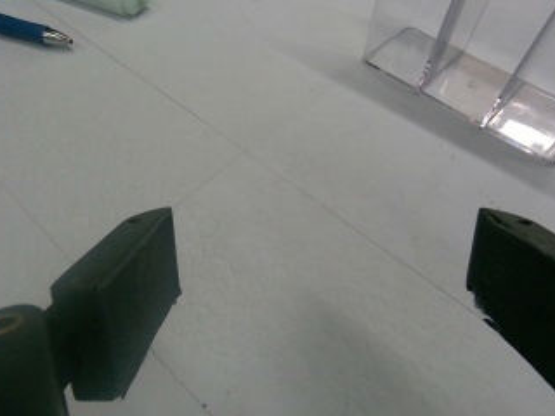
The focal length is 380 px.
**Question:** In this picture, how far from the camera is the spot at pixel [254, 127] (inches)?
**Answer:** 8.0

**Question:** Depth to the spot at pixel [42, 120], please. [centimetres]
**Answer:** 20.4

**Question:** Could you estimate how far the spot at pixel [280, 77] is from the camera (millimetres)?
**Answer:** 226

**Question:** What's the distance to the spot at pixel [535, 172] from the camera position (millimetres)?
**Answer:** 190

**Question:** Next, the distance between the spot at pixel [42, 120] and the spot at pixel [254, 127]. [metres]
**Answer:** 0.113

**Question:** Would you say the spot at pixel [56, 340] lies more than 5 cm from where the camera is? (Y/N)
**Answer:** Y.

